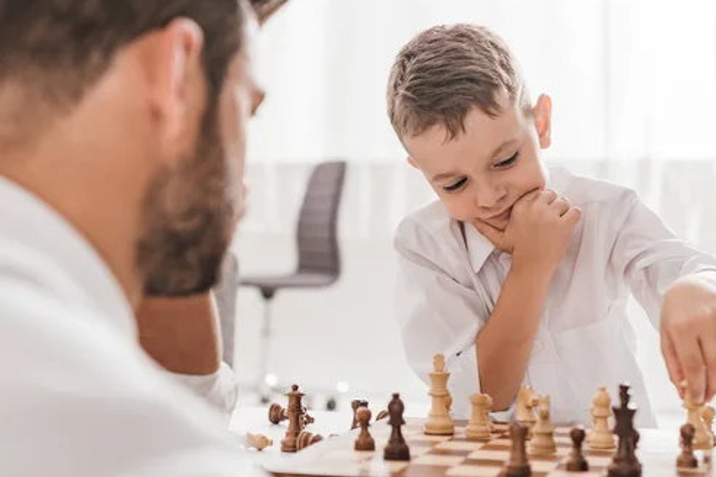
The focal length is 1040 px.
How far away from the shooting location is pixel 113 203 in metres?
0.68

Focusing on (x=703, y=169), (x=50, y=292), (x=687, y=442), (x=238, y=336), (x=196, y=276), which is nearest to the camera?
(x=50, y=292)

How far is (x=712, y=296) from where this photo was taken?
1.43 metres

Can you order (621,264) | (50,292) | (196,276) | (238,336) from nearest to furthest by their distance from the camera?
1. (50,292)
2. (196,276)
3. (621,264)
4. (238,336)

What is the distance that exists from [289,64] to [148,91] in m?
4.93

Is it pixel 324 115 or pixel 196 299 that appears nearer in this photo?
pixel 196 299

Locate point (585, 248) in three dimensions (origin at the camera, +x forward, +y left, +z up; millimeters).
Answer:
(1937, -425, -19)

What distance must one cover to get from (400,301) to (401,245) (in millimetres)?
106

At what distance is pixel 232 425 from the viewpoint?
5.55 ft

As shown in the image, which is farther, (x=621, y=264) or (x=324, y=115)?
(x=324, y=115)

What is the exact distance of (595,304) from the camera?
194 cm

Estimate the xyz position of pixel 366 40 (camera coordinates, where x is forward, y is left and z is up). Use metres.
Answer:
(5.33, -0.04, 1.01)

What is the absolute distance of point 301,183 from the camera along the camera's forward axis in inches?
217

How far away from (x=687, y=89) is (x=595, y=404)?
3710mm

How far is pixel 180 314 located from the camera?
4.40 ft

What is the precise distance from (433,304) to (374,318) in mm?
3508

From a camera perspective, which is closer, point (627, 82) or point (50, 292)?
point (50, 292)

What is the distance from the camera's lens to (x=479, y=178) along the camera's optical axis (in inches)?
69.1

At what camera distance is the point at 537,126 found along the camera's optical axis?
6.40 feet

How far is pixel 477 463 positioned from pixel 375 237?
4.18m

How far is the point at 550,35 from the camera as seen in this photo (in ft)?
16.2

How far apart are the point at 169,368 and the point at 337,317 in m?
4.15

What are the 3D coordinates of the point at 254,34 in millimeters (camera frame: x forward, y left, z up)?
(841, 83, 165)
